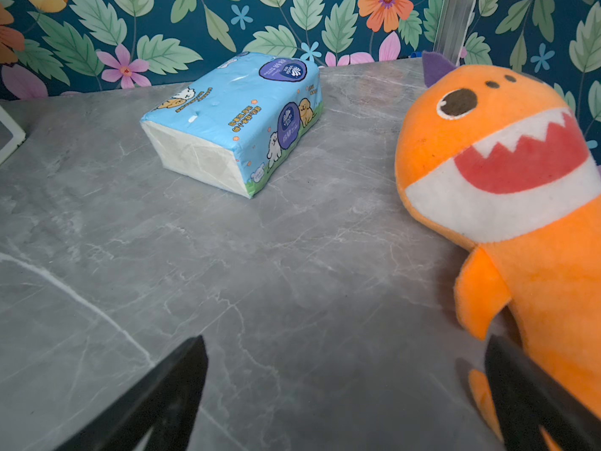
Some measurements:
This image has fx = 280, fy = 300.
Where the orange plush shark at <499, 179> currently is, that's where the blue-and-white tissue pack at <230, 126> should go; what's the move in the camera's left/right, up/down and forward/back directions? In inches, please.
Right: 7in, down: 2in, back: 2in.
Is the blue-and-white tissue pack narrow enough to fit between fingers with a 7in opening? Return a boolean.
True
